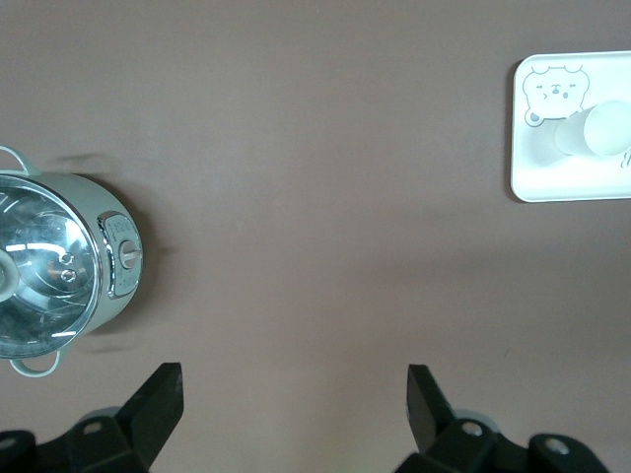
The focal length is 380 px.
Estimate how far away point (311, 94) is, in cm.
58.5
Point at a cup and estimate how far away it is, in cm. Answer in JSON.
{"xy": [589, 132], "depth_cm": 51.3}
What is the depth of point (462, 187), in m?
0.607
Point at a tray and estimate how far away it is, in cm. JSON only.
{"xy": [552, 182], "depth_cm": 60.3}
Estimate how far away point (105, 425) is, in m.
0.107
